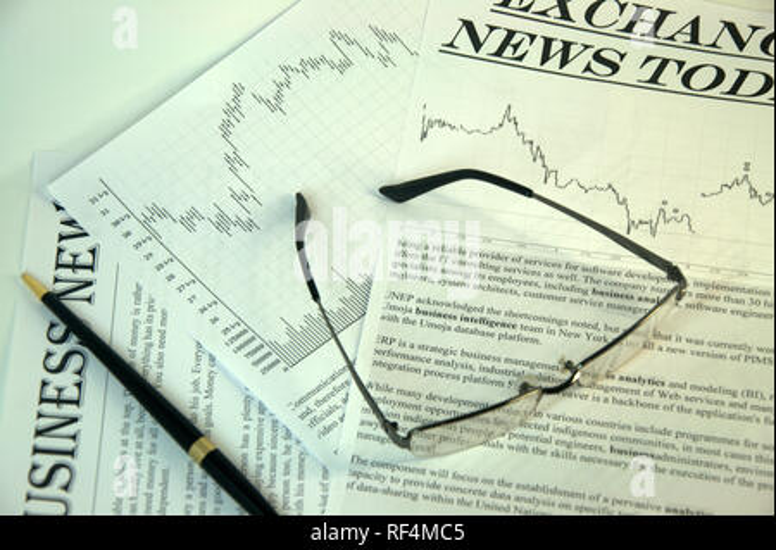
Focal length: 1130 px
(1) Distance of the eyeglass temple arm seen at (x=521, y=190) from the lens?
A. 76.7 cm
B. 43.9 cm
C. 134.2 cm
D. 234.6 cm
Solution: B
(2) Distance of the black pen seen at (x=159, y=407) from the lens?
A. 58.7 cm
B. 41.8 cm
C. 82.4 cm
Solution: B
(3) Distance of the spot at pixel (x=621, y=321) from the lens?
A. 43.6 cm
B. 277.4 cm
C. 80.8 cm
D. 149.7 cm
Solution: A
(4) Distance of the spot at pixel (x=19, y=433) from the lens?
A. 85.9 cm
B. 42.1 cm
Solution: B
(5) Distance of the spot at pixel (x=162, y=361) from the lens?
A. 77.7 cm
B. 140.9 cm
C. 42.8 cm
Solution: C
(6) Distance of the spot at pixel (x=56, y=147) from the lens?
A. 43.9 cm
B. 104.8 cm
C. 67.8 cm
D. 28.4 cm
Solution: A
